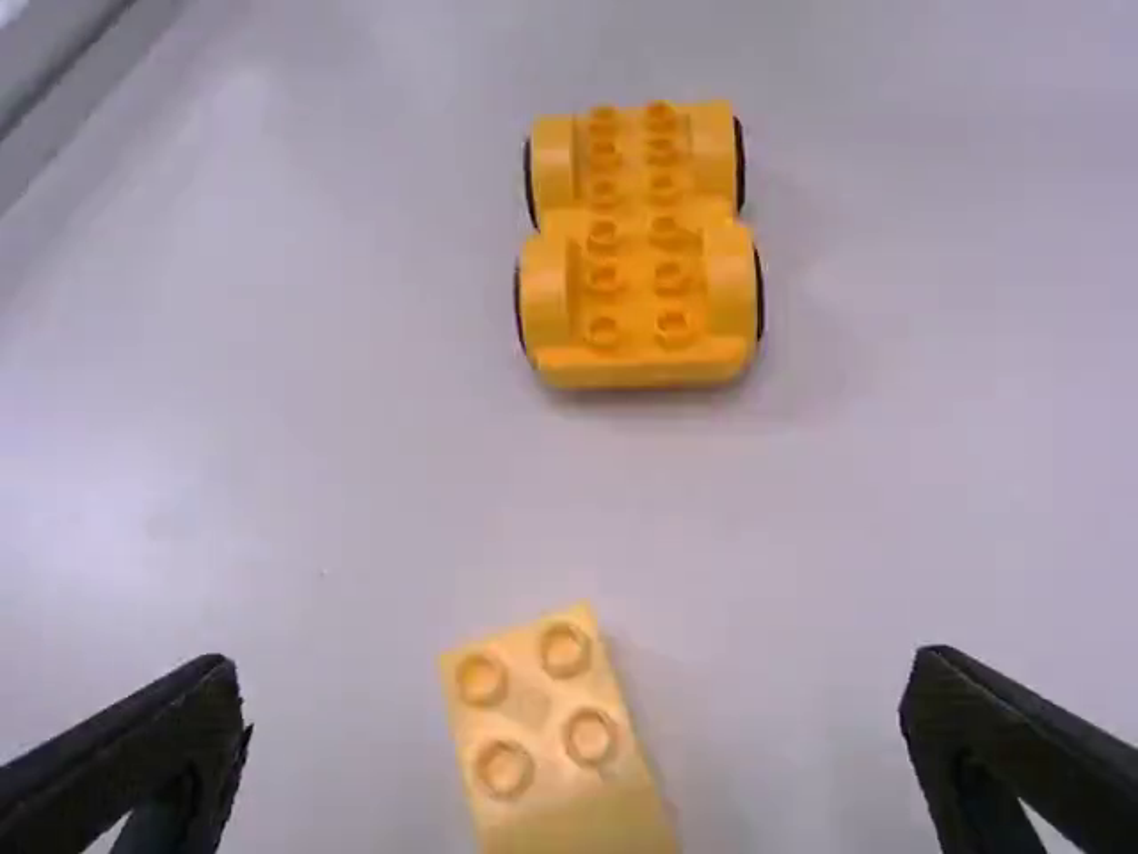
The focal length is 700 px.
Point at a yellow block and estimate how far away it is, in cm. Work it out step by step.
Pixel: (552, 760)
Endpoints: (464, 783), (629, 728)
Span in the image = √((629 − 464)² + (783 − 728)²) = 174 px
True span ≈ 3.0 cm
Depth = focal length × true span ÷ span in the image = 700 × 3.0 ÷ 174 = 12.1 cm
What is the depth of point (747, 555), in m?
0.156
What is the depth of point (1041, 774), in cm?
6.8
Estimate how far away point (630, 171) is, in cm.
19.3
